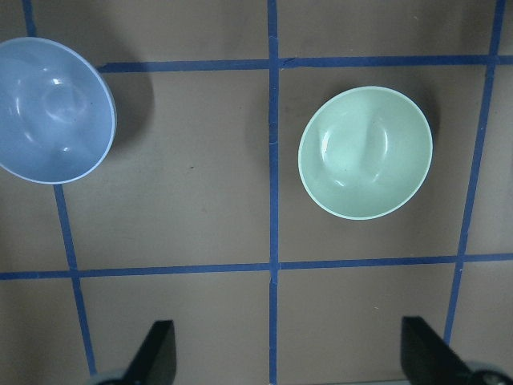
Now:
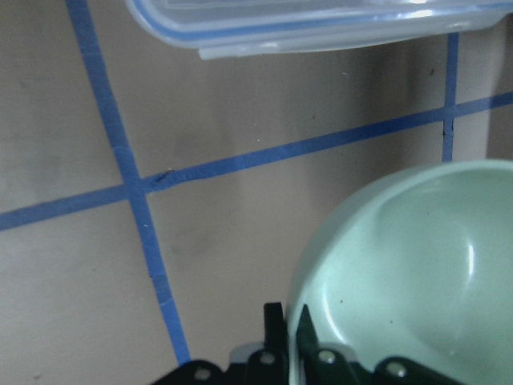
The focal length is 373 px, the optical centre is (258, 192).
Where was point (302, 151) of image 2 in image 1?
[378, 64]
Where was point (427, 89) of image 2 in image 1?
[476, 39]
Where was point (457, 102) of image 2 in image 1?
[499, 53]
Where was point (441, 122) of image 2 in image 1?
[484, 65]
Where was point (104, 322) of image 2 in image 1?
[237, 145]
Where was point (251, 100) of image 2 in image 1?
[352, 23]
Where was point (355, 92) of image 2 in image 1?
[421, 31]
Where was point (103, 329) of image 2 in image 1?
[235, 149]
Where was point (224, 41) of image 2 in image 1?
out of view
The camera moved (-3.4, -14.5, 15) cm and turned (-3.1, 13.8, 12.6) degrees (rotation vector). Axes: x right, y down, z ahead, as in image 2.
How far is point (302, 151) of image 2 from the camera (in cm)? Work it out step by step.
Match in image 1: (378, 64)
Lens distortion: small
With the camera's turn undone = (378, 64) rotated by (3.1, -13.8, -12.6) degrees = (255, 33)
Shift in y = 33 - 151 = -118 px
Pixels from centre = 33 - 192 = -159 px
Depth = (focal length * move down - pixels from centre * move ahead) / shift = (373 * (-14.5) - (-159) * 15) / (-118) = (-5408.5 - (-2385)) / (-118) = -3023.5 / (-118) = 25.6 cm
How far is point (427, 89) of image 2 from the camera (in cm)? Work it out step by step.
Match in image 1: (476, 39)
Lens distortion: small
With the camera's turn undone = (476, 39) rotated by (3.1, -13.8, -12.6) degrees = (336, -2)
Shift in x = 336 - 427 = -91 px
Pixels from centre = 336 - 258 = 78 px
Depth = (focal length * move right - pixels from centre * move ahead) / shift = (373 * (-3.4) - 78 * 15) / (-91) = (-1268.2 - 1170) / (-91) = -2438.2 / (-91) = 26.8 cm
